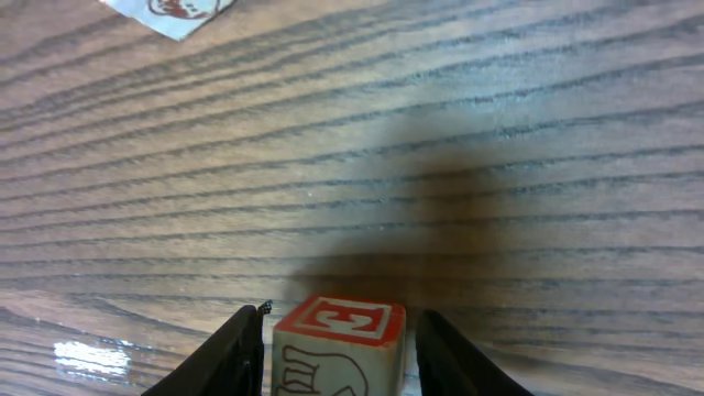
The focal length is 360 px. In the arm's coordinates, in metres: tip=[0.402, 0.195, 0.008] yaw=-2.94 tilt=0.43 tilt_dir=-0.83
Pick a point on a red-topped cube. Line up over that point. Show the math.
Red-topped cube: at (334, 325)
Where the gripper would land: (348, 327)
Offset right in the image ≈ -0.001 m
Offset up in the image ≈ 0.003 m
Image right, in the arm's axes = (cos(yaw), sin(yaw)) = (cos(-2.94), sin(-2.94)) = (-0.980, -0.200)
Image up, in the arm's axes = (-sin(yaw), cos(yaw)) = (0.200, -0.980)
Move = offset right × image right + offset up × image up = -0.001 × (-0.980, -0.200) + 0.003 × (0.200, -0.980) = (0.002, -0.003) m
Target = tip + move = (0.402, 0.195) + (0.002, -0.003) = (0.404, 0.192) m
Length of the move = √(0.002² + (-0.003)²) = 0.004 m
Lined up before the move (within 0.02 m)? 0.004 < 0.02, so yes
